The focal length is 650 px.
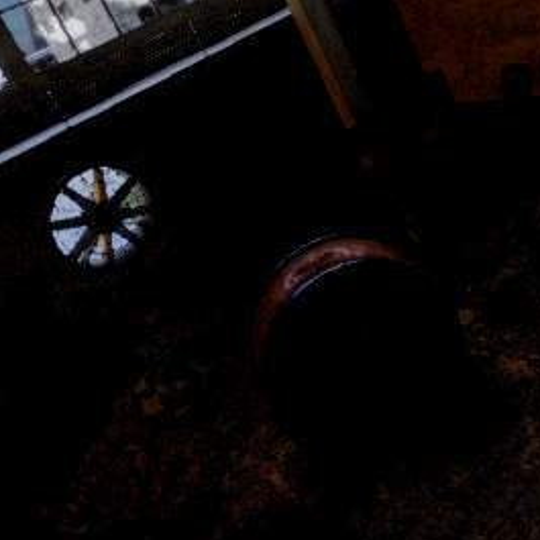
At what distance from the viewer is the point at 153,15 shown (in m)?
52.5

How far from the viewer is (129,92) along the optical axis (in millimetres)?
11201

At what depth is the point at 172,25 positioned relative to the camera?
42.4 feet

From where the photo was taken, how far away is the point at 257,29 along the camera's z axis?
11.3m

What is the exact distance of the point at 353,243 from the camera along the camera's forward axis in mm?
6951

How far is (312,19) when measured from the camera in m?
11.0
